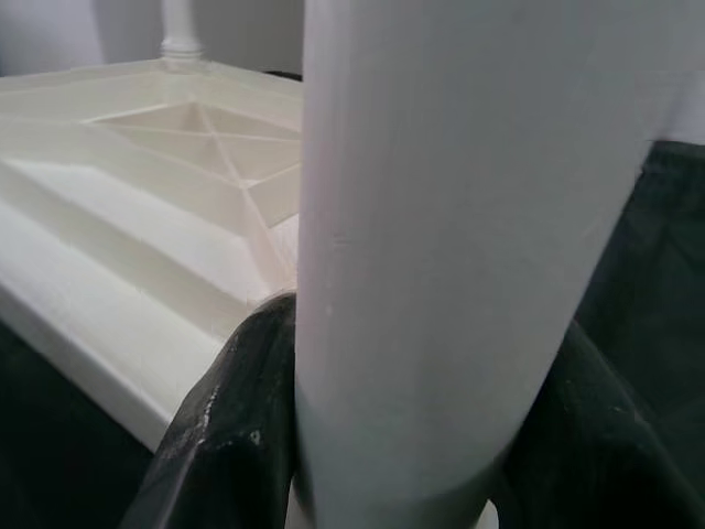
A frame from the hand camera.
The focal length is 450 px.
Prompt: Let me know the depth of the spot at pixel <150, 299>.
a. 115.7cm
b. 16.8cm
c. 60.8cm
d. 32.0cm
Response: b. 16.8cm

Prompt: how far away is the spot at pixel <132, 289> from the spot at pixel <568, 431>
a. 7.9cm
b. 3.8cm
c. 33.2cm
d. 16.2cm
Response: d. 16.2cm

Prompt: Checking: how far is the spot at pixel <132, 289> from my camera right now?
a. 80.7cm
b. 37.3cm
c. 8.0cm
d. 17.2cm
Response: d. 17.2cm

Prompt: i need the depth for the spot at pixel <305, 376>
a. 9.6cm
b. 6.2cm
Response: b. 6.2cm

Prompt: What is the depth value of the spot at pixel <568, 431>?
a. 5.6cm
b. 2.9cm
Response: a. 5.6cm

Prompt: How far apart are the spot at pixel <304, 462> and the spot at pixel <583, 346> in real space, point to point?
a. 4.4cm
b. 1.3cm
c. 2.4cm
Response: a. 4.4cm

